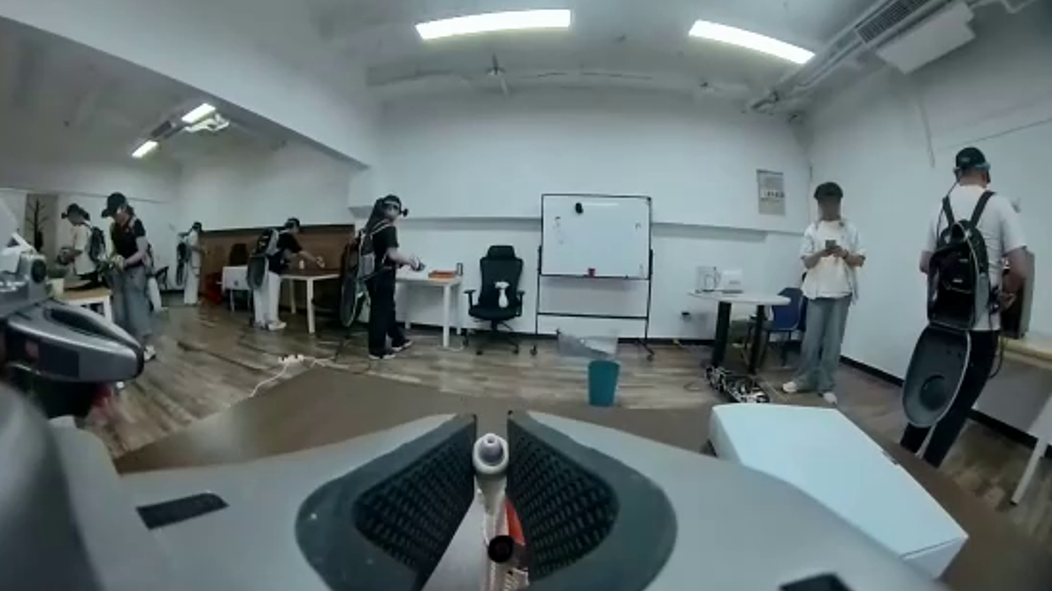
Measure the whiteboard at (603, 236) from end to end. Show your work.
Real size ~ 117.4 cm
Opposite edges: (543, 234), (650, 238)
Size in pixels = sqrt((650 - 543)**2 + (238 - 234)**2) = 107 px
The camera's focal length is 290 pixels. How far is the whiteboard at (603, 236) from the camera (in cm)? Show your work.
Depth = focal length * real size / size in pixels = 290 * 117.4 / 107 = 318.2 cm
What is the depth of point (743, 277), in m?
2.901
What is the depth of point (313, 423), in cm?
41.4
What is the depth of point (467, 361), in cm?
269.0
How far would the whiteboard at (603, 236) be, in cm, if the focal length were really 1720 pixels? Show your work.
Depth = focal length * real size / size in pixels = 1720 * 117.4 / 107 = 1887.2 cm
